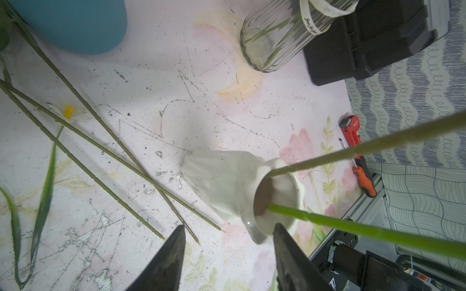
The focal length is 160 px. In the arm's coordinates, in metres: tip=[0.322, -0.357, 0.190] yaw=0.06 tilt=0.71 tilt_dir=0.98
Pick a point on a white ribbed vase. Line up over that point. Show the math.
White ribbed vase: at (222, 186)
Going straight down, the gripper lands at: (176, 185)
Gap right in the image ≈ 0.006 m
Gap up in the image ≈ 0.022 m
Image right, in the arm's axes = (cos(yaw), sin(yaw)) = (cos(0.06), sin(0.06)) = (0.998, 0.060)
Image up, in the arm's axes = (-sin(yaw), cos(yaw)) = (-0.060, 0.998)
Move = gap right × image right + gap up × image up = 0.006 × (0.998, 0.060) + 0.022 × (-0.060, 0.998) = (0.005, 0.022) m
Target = tip + move = (0.322, -0.357) + (0.005, 0.022) = (0.327, -0.335) m
Distance to move = √(0.005² + 0.022²) = 0.023 m
Lined up before the move (within 0.02 m)? 0.023 ≥ 0.02, so no
